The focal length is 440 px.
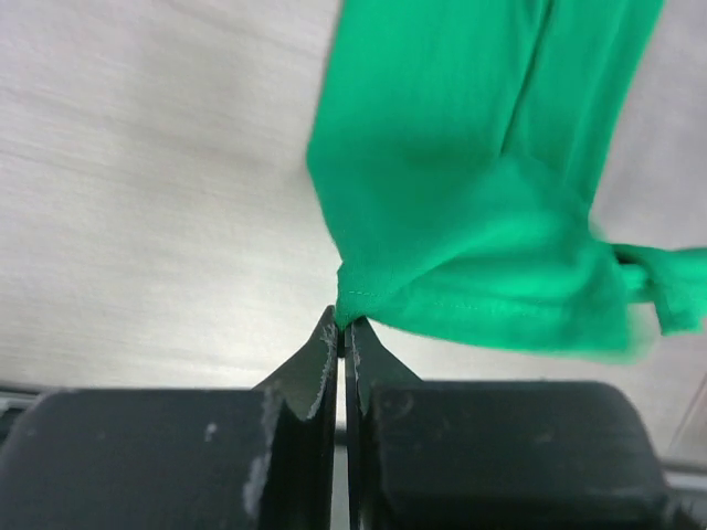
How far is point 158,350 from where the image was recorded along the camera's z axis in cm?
26.7

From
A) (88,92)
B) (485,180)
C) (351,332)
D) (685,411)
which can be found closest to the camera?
(351,332)

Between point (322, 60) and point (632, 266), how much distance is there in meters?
0.194

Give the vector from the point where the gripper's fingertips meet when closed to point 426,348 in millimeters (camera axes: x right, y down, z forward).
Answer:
(56, 41, 169)

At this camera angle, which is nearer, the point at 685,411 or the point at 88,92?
the point at 88,92

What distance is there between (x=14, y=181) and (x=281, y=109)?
0.471 ft

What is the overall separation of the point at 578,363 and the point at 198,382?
0.987 feet

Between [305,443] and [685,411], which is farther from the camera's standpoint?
[685,411]

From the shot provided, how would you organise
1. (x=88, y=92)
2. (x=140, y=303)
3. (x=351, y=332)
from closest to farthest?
1. (x=351, y=332)
2. (x=88, y=92)
3. (x=140, y=303)

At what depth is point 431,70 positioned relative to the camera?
0.843 feet

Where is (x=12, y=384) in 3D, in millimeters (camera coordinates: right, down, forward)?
(-200, 69, 251)

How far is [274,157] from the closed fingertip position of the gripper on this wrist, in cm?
13.9

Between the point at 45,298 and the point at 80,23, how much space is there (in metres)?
0.146

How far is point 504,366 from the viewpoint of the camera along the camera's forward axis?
34.2 cm

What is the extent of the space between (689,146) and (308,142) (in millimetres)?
294

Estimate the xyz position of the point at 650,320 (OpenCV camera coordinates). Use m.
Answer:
(0.254, 0.046, 0.369)

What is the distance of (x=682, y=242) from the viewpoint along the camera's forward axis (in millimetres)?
354

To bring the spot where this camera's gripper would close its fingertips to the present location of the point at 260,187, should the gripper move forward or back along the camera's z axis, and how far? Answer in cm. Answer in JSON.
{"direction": "forward", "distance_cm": 10.6}

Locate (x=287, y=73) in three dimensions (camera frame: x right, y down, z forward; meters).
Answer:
(-0.037, -0.108, 0.241)

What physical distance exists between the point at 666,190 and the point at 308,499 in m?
0.381

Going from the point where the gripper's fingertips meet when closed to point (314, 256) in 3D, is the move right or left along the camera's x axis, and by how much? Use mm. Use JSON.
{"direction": "left", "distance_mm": 22}

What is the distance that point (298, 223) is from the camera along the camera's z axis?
0.267 metres

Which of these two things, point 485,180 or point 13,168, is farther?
point 485,180

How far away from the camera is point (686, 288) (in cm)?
20.3

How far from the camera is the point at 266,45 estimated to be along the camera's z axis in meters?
0.234

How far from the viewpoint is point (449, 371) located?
330 millimetres

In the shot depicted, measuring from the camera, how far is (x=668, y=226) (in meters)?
0.345
